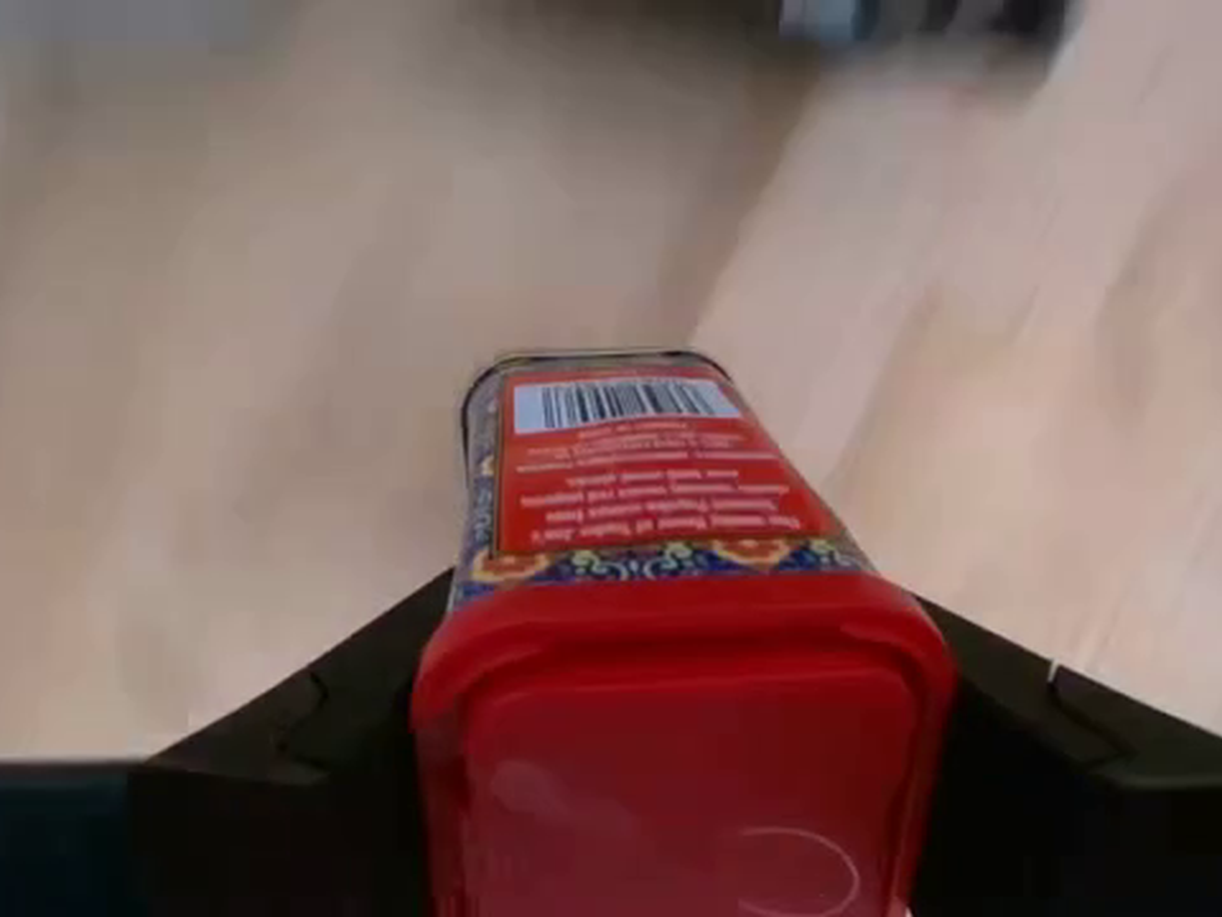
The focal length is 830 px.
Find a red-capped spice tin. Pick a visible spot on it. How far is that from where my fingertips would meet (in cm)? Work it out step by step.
Where the fingertips would meet: pixel (658, 610), depth ≈ 11.0 cm
Red-capped spice tin: pixel (686, 678), depth ≈ 6.2 cm
Ahead = object depth − fingertip depth = 6.2 − 11.0 = -4.8 cm
Right of the fingertips ≈ -0.2 cm
Down from the fingertips ≈ -0.3 cm
Straight-line distance = √(ahead² + right² + down²) = √((-4.8)² + (-0.2)² + (-0.3)²) = 4.8 cm
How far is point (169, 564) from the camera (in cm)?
16.9
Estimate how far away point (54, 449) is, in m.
0.162
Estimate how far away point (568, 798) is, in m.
0.065
